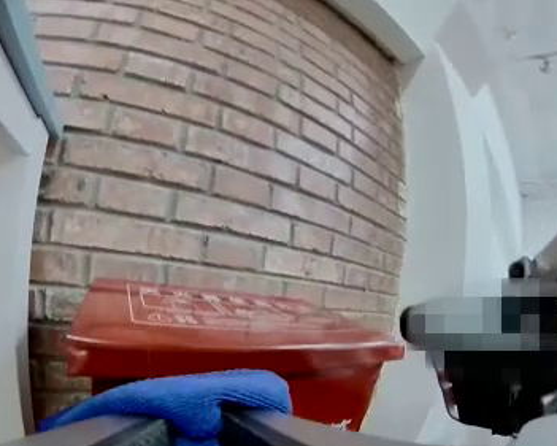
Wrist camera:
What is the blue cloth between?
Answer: The gripper's jaws
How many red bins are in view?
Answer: There is one red bin.
Need depth of the cloth located at (191, 419) from the camera. Report lengths in inches. Answer in a sentence.
Answer: The range from the camera to the cloth located at (191, 419) is 2.7 in.
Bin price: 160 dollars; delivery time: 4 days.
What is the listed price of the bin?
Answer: The listed price of the bin is 160 dollars.
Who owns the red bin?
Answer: The photo can't tell us who owns it.
